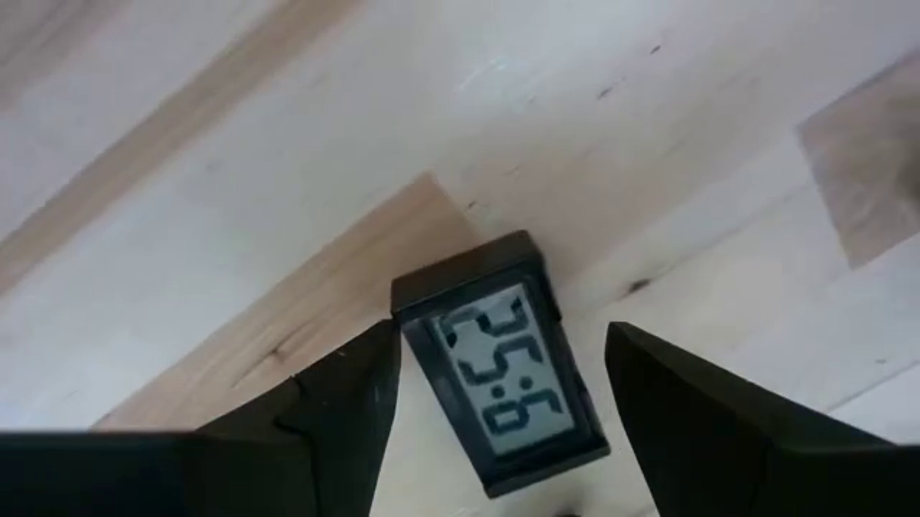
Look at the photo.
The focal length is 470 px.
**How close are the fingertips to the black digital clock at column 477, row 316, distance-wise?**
14 millimeters

